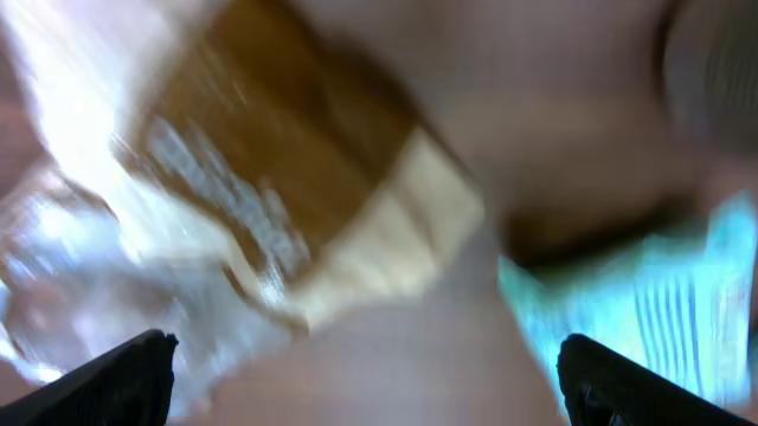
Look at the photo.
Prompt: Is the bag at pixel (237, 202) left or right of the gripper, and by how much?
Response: About 2.2 inches left.

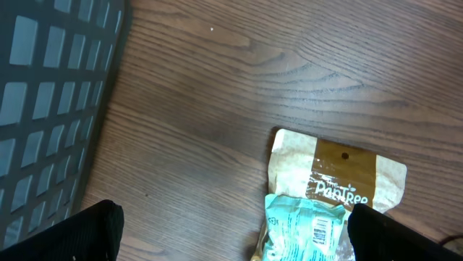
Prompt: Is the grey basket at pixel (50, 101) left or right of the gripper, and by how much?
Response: About 5.0 inches left.

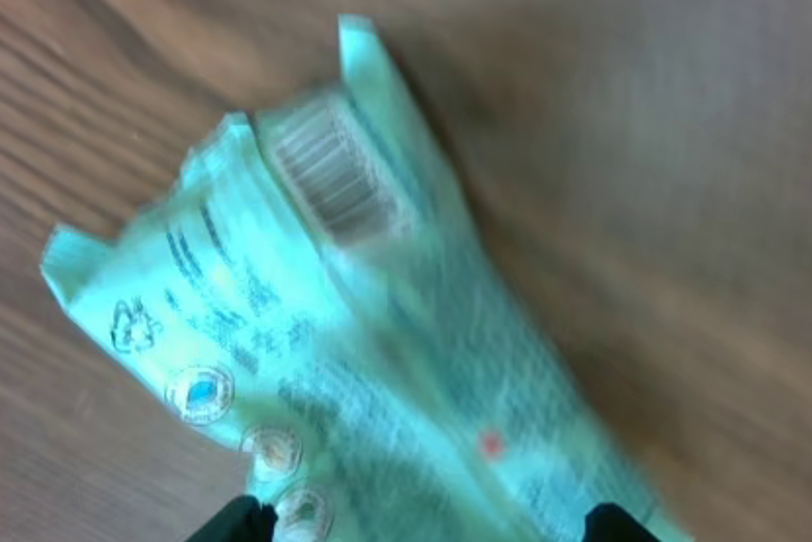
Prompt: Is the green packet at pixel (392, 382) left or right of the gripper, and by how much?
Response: About 0.4 inches left.

